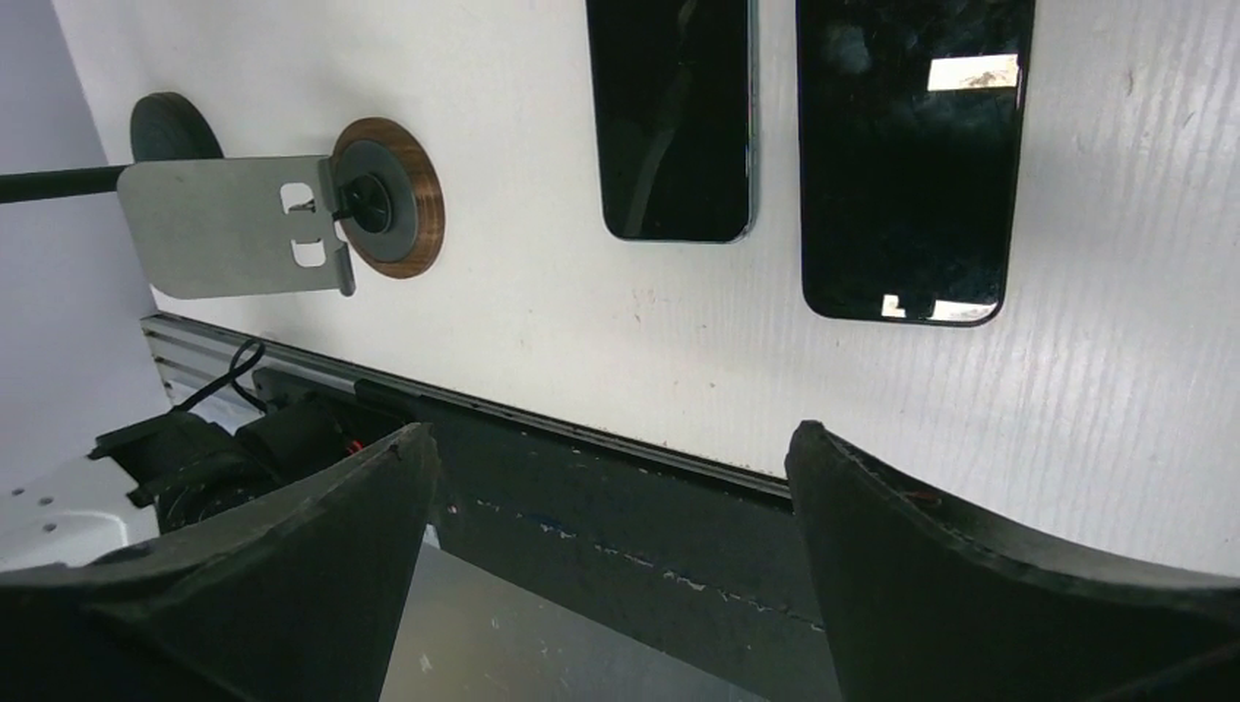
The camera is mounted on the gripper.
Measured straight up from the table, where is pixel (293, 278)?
7.7 cm
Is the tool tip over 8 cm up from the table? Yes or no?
yes
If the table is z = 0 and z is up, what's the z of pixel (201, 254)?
10.5 cm
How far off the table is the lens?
25.4 cm
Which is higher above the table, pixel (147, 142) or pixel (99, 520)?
pixel (99, 520)
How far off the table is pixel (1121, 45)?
0.0 cm
